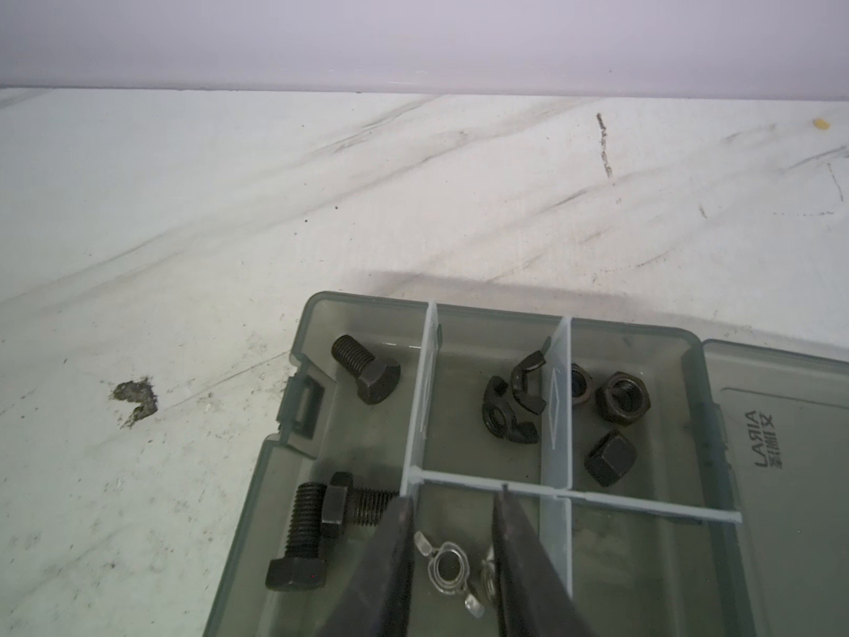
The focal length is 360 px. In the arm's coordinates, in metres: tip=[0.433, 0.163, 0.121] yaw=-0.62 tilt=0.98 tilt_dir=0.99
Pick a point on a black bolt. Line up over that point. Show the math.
Black bolt: pixel (376, 370)
Going straight down, the gripper lands at: (455, 516)
Error right in the image ≈ -0.040 m
Error up in the image ≈ 0.065 m
Image right, in the arm's axes = (cos(yaw), sin(yaw)) = (cos(-0.62), sin(-0.62)) = (0.814, -0.581)
Image up, in the arm's axes = (-sin(yaw), cos(yaw)) = (0.581, 0.814)
Move = error right × image right + error up × image up = -0.040 × (0.814, -0.581) + 0.065 × (0.581, 0.814) = (0.005, 0.076) m
Goal = tip + move = (0.433, 0.163) + (0.005, 0.076) = (0.438, 0.239) m
Distance to move = √(0.005² + 0.076²) = 0.076 m
Lined up before moving (within 0.02 m)? 0.076 ≥ 0.02, so no
